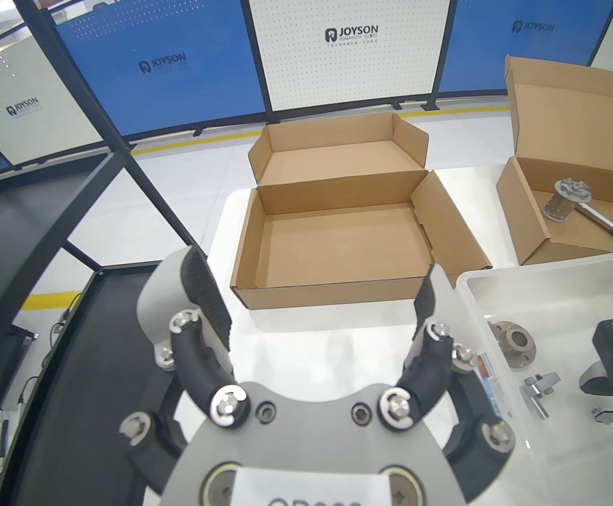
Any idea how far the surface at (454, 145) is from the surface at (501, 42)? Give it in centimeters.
97.4 cm
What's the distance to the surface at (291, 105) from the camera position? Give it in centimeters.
185.6 cm
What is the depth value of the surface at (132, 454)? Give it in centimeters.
6.3 cm
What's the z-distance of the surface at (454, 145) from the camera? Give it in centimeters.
159.4 cm
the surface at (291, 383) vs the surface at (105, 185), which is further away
the surface at (105, 185)
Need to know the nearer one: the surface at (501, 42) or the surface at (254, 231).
the surface at (254, 231)
